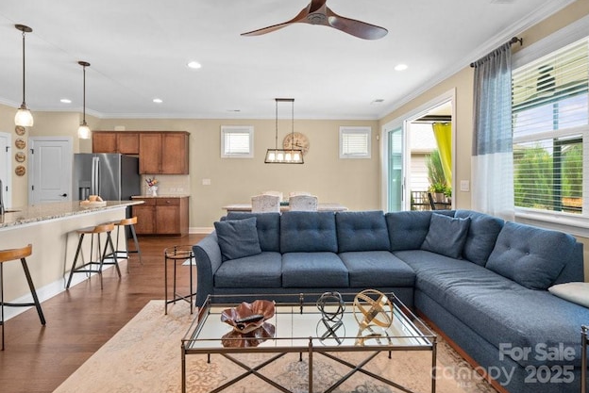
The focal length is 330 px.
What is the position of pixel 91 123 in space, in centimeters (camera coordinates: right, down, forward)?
(-444, -159, 713)

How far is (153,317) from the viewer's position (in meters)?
2.88

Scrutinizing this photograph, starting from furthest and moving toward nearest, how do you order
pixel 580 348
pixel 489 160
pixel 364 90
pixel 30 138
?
pixel 30 138 → pixel 364 90 → pixel 489 160 → pixel 580 348

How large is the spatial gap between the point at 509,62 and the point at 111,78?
202 inches

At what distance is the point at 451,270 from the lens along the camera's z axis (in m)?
2.65

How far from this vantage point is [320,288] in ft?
9.05

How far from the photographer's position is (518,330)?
1.65 metres

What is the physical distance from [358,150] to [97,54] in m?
5.34

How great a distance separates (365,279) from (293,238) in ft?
3.00

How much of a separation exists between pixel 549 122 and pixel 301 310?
9.26ft

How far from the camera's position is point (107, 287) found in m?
3.69

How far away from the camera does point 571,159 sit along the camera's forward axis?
277 cm

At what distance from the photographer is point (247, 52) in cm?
389

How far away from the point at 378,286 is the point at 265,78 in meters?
3.48

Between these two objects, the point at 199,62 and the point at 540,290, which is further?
the point at 199,62

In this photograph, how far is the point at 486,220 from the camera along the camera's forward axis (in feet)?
9.61

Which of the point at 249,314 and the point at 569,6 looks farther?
the point at 569,6

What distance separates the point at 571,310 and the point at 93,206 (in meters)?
4.58

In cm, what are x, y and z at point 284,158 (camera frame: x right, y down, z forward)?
(-18, -69, 596)

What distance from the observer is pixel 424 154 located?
26.2 feet

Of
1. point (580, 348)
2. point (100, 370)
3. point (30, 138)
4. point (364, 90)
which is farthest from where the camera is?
point (30, 138)

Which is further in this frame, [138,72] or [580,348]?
[138,72]

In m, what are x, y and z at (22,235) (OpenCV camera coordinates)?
(-2.53, 0.36, 3.03)
